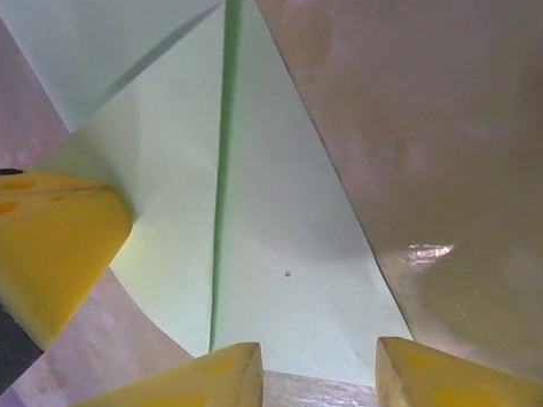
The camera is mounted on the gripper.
Prompt: How far does the camera sit from pixel (x=8, y=196)?
Response: around 12 cm

Prompt: pixel (x=418, y=297) or pixel (x=446, y=378) nearer to camera
Response: pixel (x=446, y=378)

Prompt: Give the depth of pixel (x=432, y=4) relative to the camera.
Response: around 6 cm

Prompt: What's the depth of pixel (x=31, y=250) in this frame?
Response: around 11 cm

Prompt: distance from camera to pixel (x=269, y=295)?
Response: around 13 cm

Prompt: I want to know how far pixel (x=95, y=63) is from the camera.
Response: around 13 cm

